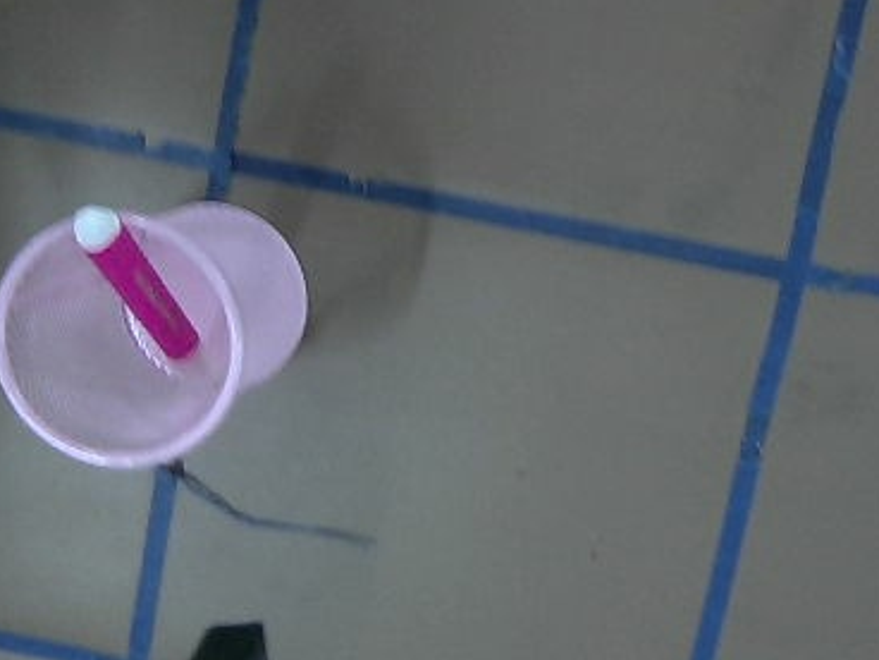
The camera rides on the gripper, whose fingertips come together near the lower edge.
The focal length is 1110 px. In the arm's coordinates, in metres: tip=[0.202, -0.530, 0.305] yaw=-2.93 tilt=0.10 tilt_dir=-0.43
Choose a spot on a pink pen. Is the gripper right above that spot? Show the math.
Pink pen: at (106, 240)
Where the gripper would land: (607, 340)
Error right in the image ≈ -0.161 m
Error up in the image ≈ 0.051 m
Image right, in the arm's axes = (cos(yaw), sin(yaw)) = (cos(-2.93), sin(-2.93)) = (-0.978, -0.210)
Image up, in the arm's axes = (-sin(yaw), cos(yaw)) = (0.210, -0.978)
Move = error right · image right + error up · image up = -0.161 · (-0.978, -0.210) + 0.051 · (0.210, -0.978) = (0.168, -0.016) m
Goal = tip + move = (0.202, -0.530) + (0.168, -0.016) = (0.370, -0.546) m
Length of the move = √(0.168² + (-0.016)²) = 0.169 m
Lined up (within 0.02 m)? 0.169 ≥ 0.02, so no
